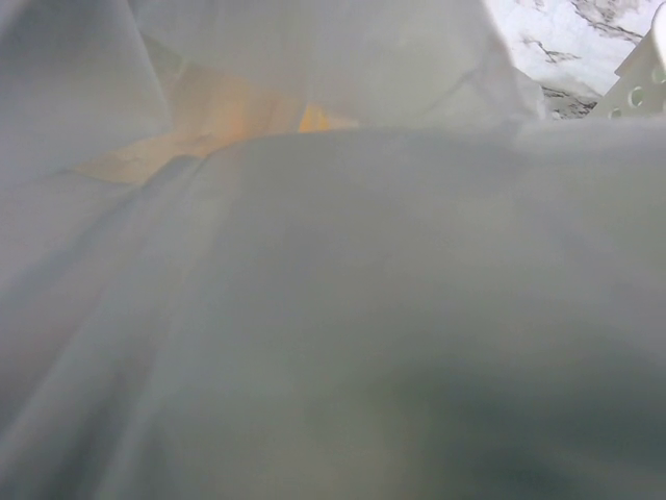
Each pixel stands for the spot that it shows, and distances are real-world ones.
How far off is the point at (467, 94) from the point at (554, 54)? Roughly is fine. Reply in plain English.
72 mm or so.
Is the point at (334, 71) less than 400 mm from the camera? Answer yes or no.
Yes
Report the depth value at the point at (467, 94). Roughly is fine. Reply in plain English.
About 217 mm.
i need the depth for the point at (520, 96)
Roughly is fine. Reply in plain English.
Maybe 230 mm.
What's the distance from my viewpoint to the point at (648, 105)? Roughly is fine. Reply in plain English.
Close to 158 mm.
